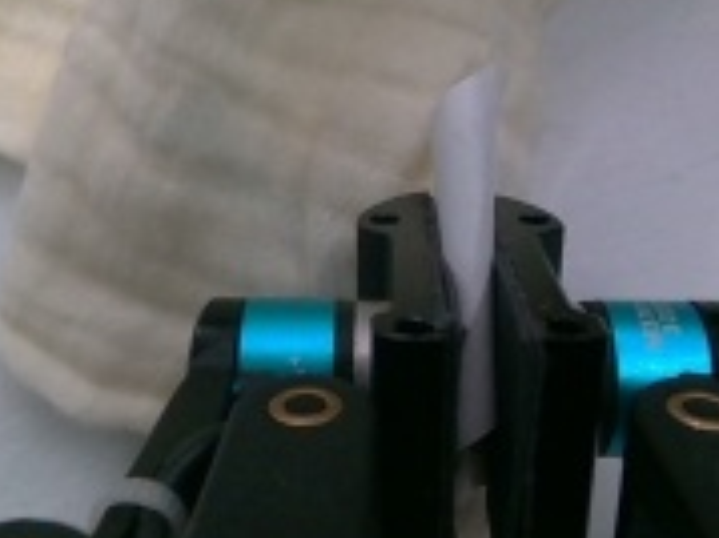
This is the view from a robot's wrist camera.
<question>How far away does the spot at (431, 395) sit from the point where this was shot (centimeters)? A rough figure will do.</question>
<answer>around 8 centimetres</answer>
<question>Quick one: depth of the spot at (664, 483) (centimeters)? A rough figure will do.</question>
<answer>around 7 centimetres</answer>
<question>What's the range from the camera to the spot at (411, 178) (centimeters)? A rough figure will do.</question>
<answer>around 10 centimetres</answer>
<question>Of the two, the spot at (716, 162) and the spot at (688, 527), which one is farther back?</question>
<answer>the spot at (716, 162)</answer>
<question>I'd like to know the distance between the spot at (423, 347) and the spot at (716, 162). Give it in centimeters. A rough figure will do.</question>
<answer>around 7 centimetres</answer>
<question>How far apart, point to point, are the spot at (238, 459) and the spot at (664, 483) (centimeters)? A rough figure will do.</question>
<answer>around 3 centimetres</answer>
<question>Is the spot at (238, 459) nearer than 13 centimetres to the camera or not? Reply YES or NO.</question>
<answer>YES</answer>
